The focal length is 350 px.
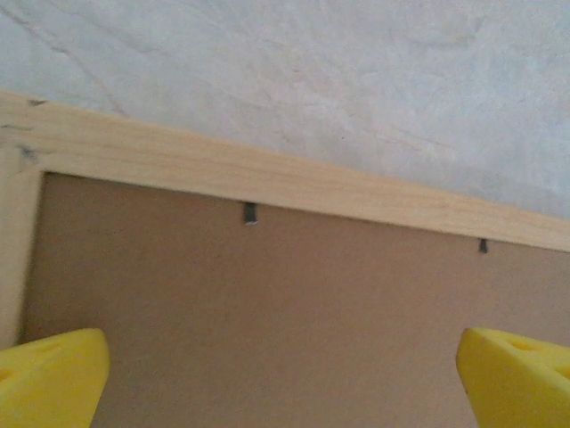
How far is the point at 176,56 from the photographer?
0.127 metres

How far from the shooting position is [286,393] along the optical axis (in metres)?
0.136

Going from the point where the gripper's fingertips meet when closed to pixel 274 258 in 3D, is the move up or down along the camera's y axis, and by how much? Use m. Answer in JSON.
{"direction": "up", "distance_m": 0.019}

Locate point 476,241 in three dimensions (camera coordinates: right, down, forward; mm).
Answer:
(103, 14, 183)

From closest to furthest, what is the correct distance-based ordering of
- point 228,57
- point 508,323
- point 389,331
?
1. point 228,57
2. point 389,331
3. point 508,323

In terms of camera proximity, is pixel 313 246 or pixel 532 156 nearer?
pixel 313 246

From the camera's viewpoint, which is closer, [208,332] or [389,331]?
[208,332]

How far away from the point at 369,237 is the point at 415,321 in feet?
0.160

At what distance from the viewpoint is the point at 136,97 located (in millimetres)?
121

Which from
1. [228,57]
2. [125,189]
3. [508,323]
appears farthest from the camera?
[508,323]

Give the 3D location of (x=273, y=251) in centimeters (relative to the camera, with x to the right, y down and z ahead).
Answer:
(-0.2, 1.4, 13.4)

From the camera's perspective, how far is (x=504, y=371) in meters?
0.075

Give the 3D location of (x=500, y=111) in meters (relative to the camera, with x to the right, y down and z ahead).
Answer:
(0.132, -0.062, 0.207)

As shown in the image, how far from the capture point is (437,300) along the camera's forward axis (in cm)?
17.2

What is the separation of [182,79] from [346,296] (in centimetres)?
10.8

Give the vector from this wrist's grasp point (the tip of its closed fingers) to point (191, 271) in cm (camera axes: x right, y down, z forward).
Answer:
(-3.1, -1.6, 2.5)

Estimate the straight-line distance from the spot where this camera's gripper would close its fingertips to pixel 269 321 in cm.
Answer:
3.9

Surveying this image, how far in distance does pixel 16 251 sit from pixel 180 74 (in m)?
0.078

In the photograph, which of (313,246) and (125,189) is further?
(313,246)

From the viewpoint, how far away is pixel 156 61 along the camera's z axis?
4.87 inches

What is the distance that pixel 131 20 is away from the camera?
0.120m

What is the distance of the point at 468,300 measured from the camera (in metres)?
0.183

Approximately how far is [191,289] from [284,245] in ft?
0.127

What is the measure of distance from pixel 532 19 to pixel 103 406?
0.982 ft

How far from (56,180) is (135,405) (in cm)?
7.3

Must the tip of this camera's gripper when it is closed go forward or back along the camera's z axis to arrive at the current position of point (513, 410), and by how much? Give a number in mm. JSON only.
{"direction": "back", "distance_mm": 20}

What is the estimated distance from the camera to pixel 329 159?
15.7cm
